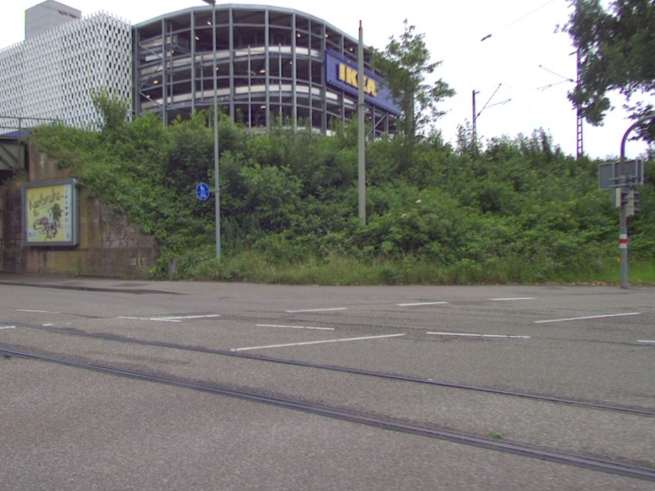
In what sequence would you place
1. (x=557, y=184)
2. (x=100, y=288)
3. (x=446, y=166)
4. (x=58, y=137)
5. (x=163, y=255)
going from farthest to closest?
1. (x=446, y=166)
2. (x=557, y=184)
3. (x=58, y=137)
4. (x=163, y=255)
5. (x=100, y=288)

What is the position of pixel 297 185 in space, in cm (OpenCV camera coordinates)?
(-135, -257, 2467)

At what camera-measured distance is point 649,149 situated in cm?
4433

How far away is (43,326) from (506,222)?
19.8 meters

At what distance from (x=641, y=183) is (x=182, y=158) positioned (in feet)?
54.6

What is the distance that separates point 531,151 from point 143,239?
25.3 metres

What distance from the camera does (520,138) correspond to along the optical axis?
124ft

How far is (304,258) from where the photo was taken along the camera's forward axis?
792 inches

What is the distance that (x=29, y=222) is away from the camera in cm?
2428

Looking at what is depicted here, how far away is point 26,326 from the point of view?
9.94 meters

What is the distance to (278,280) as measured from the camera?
62.3ft

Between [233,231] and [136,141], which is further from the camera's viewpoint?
[136,141]

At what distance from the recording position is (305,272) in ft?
63.1

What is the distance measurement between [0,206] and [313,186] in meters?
15.8

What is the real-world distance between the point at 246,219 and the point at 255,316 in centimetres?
1098

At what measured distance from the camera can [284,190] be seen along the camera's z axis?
22318mm

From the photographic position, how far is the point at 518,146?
118ft

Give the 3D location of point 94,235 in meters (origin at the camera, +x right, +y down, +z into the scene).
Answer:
(-9.74, -0.40, 22.46)

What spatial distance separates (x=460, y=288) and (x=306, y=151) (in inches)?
427

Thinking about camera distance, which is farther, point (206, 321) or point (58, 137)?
point (58, 137)

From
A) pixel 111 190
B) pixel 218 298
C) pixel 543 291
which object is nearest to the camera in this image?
pixel 218 298

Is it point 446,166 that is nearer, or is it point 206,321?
point 206,321

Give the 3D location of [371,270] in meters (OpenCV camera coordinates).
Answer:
(1.40, 0.81, 19.21)
